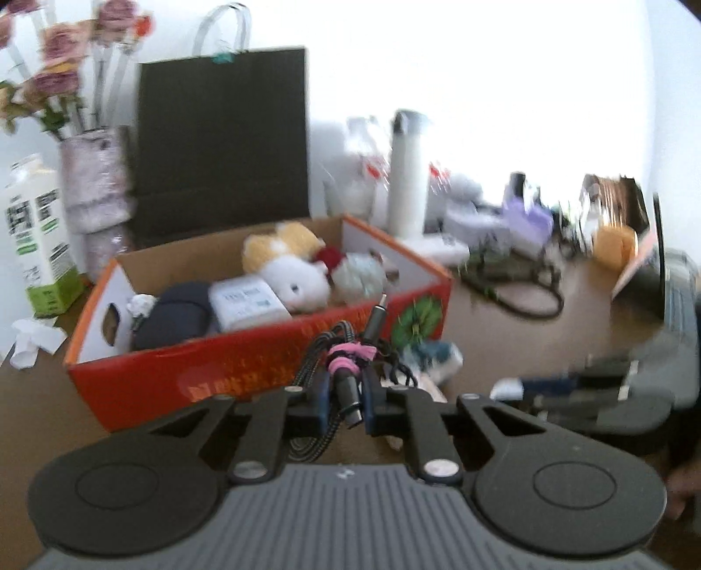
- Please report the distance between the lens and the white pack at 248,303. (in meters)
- 0.29 meters, roughly.
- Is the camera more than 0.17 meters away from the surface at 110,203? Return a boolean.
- True
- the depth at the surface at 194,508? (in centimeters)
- Maybe 4 centimeters.
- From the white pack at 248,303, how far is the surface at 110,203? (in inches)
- Looks like 12 inches.
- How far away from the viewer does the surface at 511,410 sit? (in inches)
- 3 inches or so.
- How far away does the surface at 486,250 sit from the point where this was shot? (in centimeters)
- Depth: 50 centimeters.
